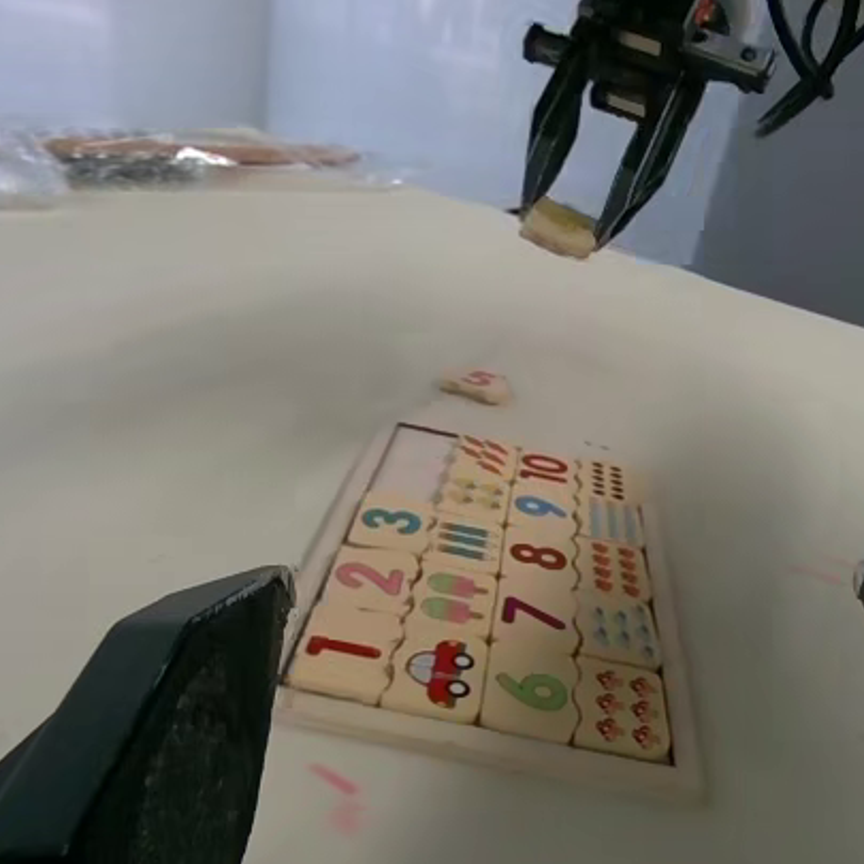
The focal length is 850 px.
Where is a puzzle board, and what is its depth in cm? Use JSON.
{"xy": [483, 621], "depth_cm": 27.2}
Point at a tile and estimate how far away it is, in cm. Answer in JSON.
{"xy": [368, 579], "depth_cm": 27.8}
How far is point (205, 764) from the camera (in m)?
0.07
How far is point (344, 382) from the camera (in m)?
0.42
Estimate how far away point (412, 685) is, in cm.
24.0
